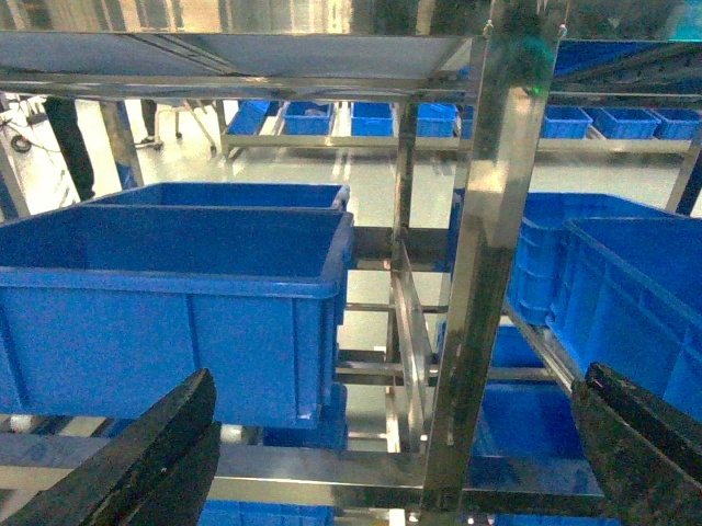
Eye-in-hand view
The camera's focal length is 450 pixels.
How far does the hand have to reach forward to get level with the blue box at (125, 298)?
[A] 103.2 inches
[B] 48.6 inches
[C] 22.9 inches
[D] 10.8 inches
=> [D]
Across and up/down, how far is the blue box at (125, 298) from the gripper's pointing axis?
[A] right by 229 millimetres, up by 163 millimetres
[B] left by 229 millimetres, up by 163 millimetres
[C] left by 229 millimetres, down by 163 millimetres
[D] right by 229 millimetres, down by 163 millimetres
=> [C]
